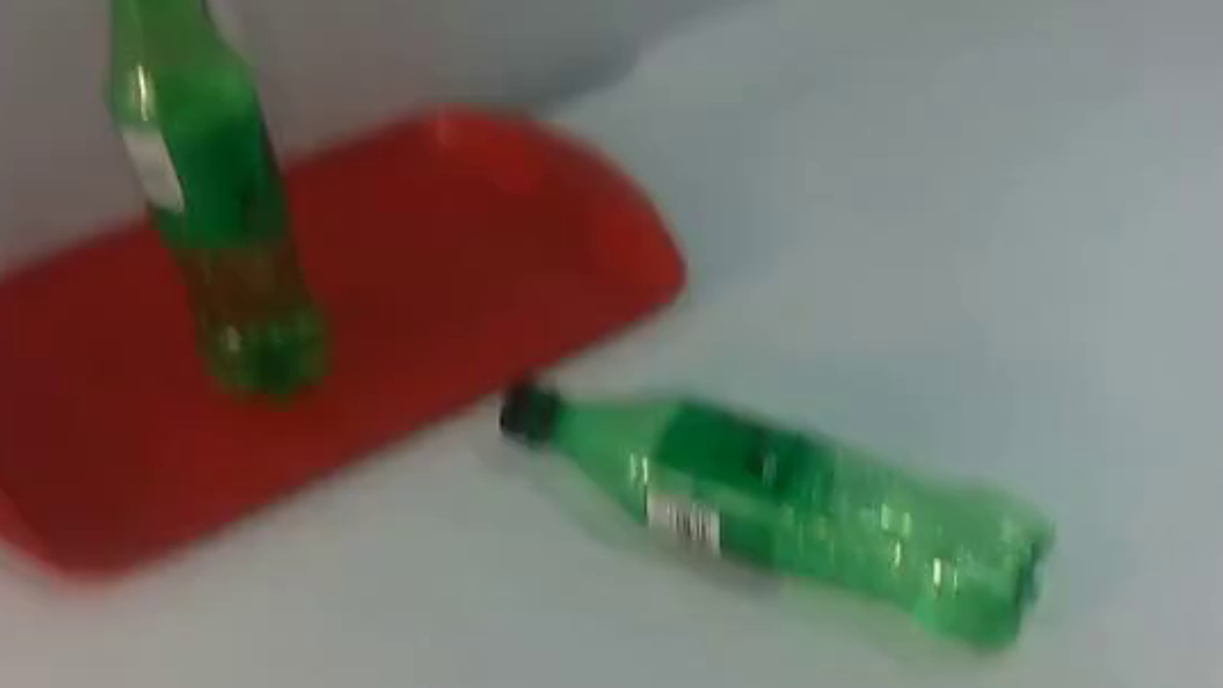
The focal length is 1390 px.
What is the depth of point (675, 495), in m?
0.573
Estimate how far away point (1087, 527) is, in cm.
60.0
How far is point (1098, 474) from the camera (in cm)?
62.3
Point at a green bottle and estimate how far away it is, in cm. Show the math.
Position in the image: (741, 488)
Edges: (504, 403), (1034, 586)
Apparent size = √((1034 - 504)² + (586 - 403)²) = 561 px
True size ≈ 24.1 cm
Depth = focal length × true size / apparent size = 1390 × 24.1 / 561 = 59.7 cm
